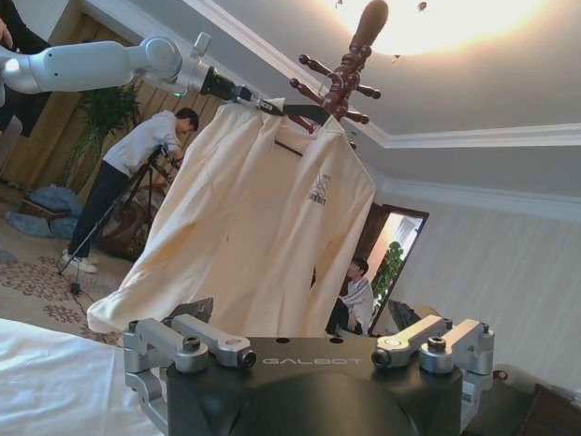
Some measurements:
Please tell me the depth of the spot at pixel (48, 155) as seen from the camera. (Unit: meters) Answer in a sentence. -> The spot at pixel (48, 155) is at a depth of 4.44 metres.
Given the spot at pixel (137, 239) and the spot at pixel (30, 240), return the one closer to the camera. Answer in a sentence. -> Between the spot at pixel (137, 239) and the spot at pixel (30, 240), the one more in the foreground is the spot at pixel (30, 240).
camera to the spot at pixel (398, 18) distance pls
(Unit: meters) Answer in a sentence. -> Along the camera's viewing axis, the spot at pixel (398, 18) is 1.87 metres out.
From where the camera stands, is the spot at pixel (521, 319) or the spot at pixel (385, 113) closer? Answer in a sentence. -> In the comparison between the spot at pixel (521, 319) and the spot at pixel (385, 113), the closer to the camera is the spot at pixel (521, 319).
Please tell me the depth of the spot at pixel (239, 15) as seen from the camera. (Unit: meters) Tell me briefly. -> The depth of the spot at pixel (239, 15) is 3.42 metres.
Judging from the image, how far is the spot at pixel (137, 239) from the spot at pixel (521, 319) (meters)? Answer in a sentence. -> The estimated distance from the spot at pixel (521, 319) to the spot at pixel (137, 239) is 3.78 metres.
